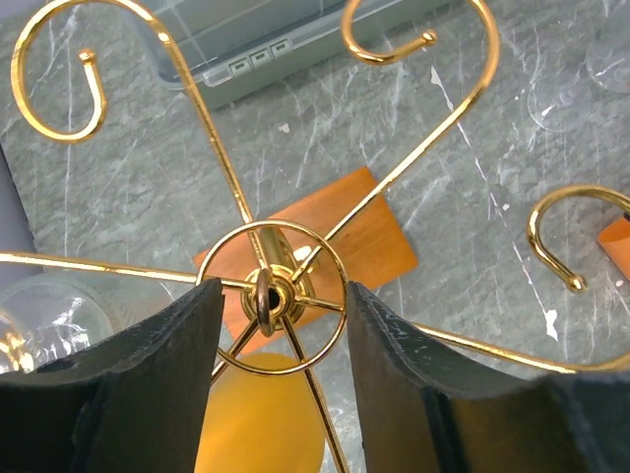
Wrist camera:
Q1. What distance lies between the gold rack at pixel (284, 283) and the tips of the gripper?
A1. 0.2 inches

